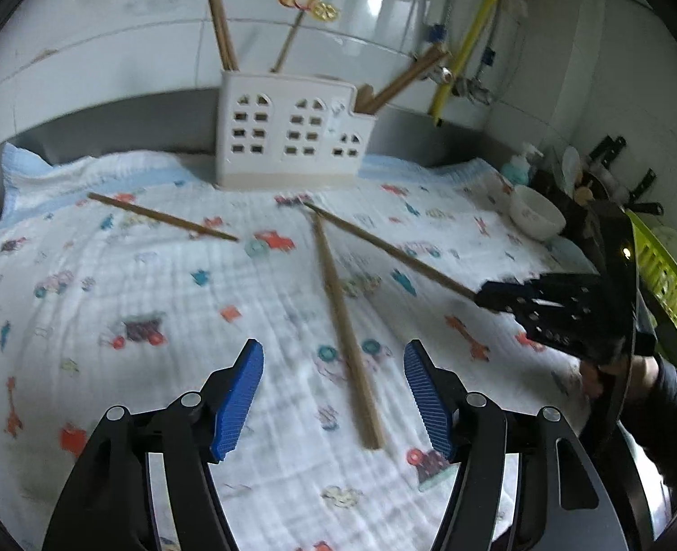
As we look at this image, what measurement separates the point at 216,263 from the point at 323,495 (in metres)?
0.187

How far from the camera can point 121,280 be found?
0.173 m

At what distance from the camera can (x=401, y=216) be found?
34.3 centimetres

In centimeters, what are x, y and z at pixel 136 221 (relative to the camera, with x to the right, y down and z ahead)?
(-20.7, -5.5, 22.6)

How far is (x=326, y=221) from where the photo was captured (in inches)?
11.45

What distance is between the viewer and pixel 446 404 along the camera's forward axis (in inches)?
2.88

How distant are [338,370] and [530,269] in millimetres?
332

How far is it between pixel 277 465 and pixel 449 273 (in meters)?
0.240

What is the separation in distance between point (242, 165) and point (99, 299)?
211mm

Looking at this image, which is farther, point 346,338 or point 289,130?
point 289,130

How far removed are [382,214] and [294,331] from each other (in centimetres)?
20.3

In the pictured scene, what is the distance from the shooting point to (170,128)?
0.962 feet

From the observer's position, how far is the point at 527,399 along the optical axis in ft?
0.579

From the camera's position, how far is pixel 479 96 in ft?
1.389

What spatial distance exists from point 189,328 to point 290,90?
244 mm

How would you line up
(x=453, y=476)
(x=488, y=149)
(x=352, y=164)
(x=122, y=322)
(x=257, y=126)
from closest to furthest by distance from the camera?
1. (x=453, y=476)
2. (x=122, y=322)
3. (x=257, y=126)
4. (x=352, y=164)
5. (x=488, y=149)

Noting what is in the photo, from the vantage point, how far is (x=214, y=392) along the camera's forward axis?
7.6 cm

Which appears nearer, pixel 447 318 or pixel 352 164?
pixel 447 318

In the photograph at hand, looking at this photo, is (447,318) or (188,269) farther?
(447,318)

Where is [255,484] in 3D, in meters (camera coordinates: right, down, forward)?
(-0.042, 0.108, 0.109)

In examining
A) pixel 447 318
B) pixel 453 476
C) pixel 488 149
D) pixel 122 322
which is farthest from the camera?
pixel 488 149

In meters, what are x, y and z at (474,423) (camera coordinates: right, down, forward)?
(0.039, 0.042, 0.064)

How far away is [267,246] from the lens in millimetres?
241
